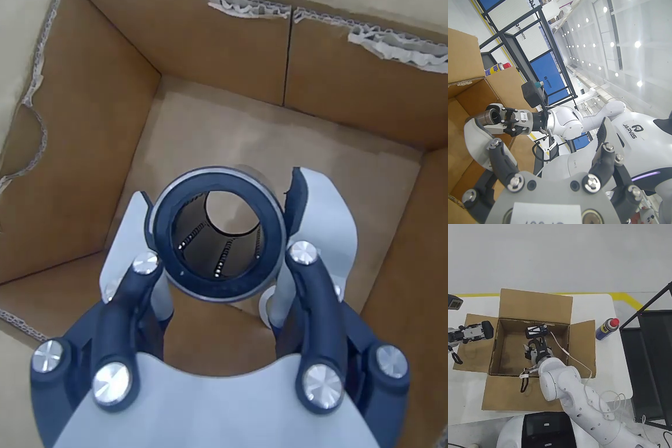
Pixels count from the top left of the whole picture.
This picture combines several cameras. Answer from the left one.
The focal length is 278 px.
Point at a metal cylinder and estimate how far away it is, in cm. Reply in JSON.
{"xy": [221, 285], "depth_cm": 9.5}
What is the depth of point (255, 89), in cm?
25.5
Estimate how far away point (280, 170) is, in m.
0.281
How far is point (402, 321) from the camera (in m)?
0.194
